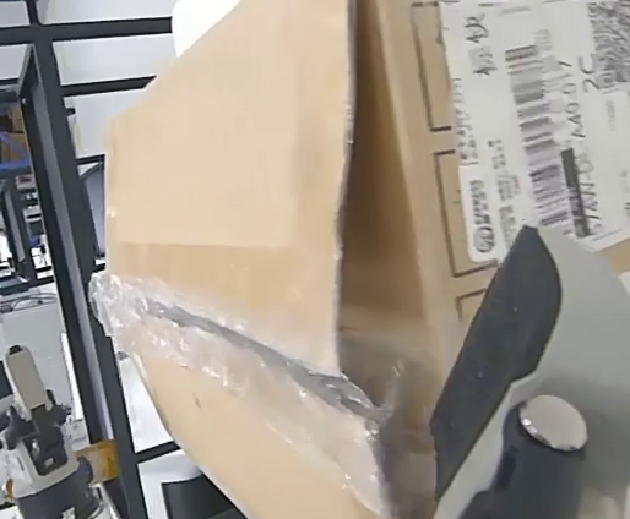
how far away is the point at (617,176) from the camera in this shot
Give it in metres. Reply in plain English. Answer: Maybe 0.193 meters.
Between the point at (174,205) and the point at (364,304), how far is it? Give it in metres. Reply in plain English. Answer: Best guess: 0.145 meters.
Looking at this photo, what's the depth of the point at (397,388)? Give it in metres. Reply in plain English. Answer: About 0.172 meters from the camera.
